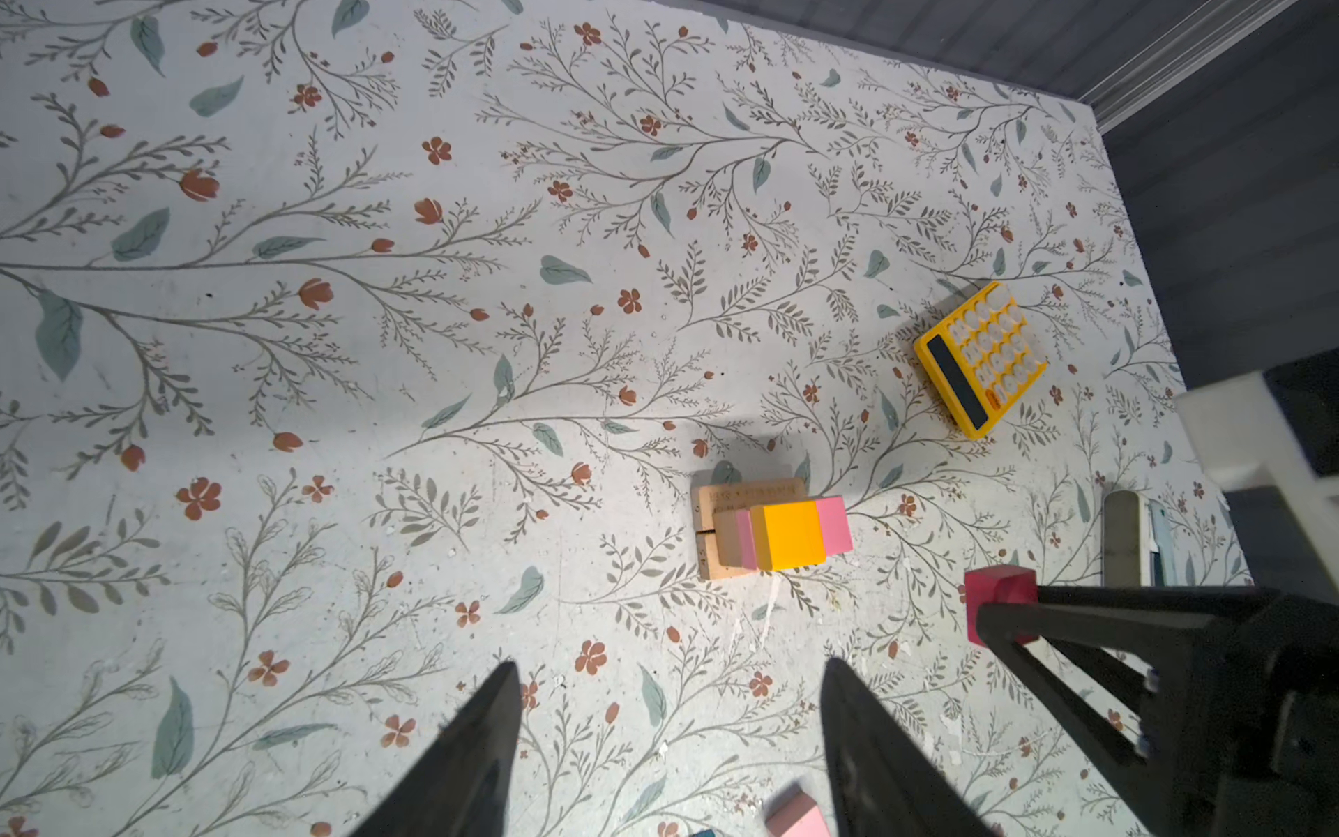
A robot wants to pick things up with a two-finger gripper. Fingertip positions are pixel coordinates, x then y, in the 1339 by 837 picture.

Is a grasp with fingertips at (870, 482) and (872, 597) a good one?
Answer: No

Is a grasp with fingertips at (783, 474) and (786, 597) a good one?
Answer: Yes

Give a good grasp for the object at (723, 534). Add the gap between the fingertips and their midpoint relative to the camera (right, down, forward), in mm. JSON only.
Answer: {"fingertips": [[766, 475], [771, 596]], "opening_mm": 60, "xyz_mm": [54, 59, 257]}

